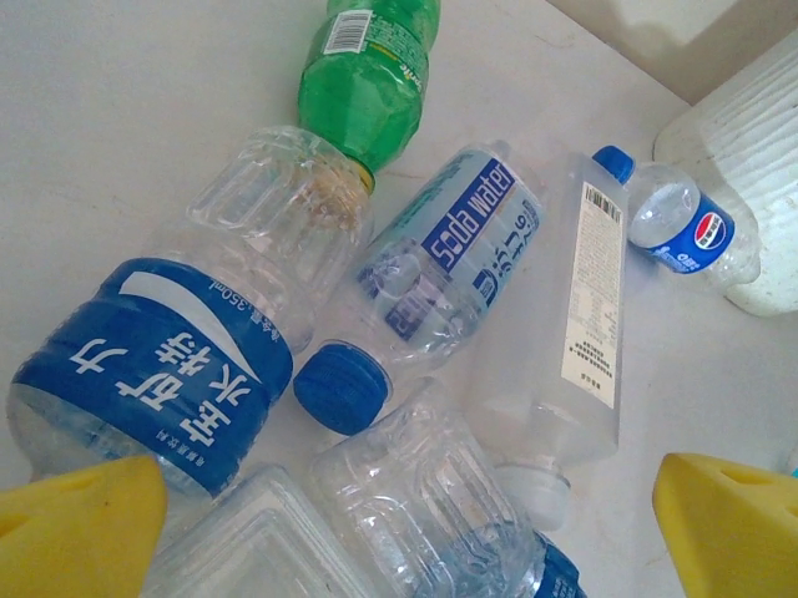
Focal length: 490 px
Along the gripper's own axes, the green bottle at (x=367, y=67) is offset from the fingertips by 1.7 centimeters to the left, 7.0 centimeters up and 16.6 centimeters forward.
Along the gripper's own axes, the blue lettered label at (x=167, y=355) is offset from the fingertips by 5.9 centimeters to the left, 0.7 centimeters up and 3.4 centimeters forward.
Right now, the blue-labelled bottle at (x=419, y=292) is 9.9 centimeters from the gripper tips.
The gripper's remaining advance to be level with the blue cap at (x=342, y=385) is 7.0 centimeters.
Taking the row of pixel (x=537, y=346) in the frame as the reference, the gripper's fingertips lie below it.
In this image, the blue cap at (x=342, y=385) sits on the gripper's left.
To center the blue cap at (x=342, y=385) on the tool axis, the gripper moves 2.2 centimeters to the left and 2.9 centimeters down.
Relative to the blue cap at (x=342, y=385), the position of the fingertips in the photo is lower.
